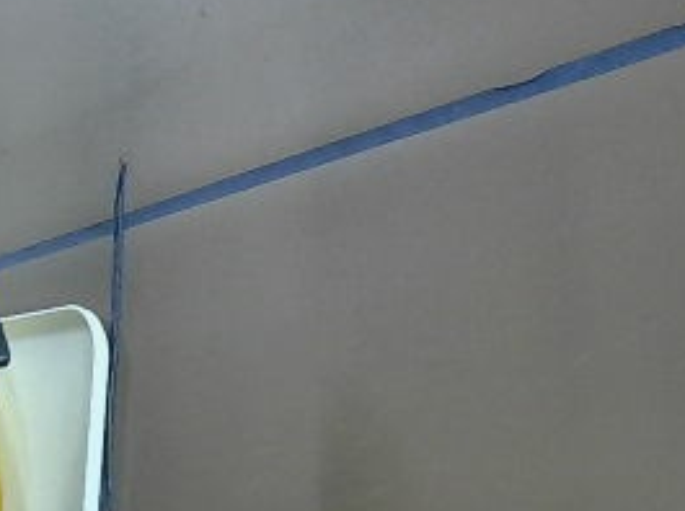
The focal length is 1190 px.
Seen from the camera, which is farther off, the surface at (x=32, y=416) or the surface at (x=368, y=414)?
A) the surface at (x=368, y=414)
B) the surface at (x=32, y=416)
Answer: B) the surface at (x=32, y=416)
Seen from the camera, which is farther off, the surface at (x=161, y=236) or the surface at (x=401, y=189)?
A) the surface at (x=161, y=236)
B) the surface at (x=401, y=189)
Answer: A) the surface at (x=161, y=236)
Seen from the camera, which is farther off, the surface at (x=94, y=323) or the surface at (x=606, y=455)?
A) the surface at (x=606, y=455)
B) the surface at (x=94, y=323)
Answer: B) the surface at (x=94, y=323)
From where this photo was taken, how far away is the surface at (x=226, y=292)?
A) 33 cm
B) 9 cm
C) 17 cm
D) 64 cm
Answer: D) 64 cm
